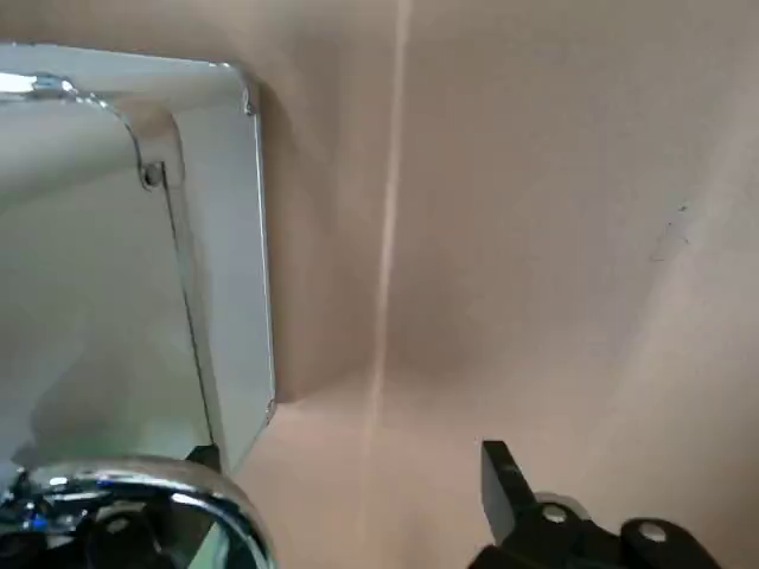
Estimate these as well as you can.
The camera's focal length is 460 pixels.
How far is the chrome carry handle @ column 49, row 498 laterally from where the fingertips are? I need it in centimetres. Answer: 8.4 to the left
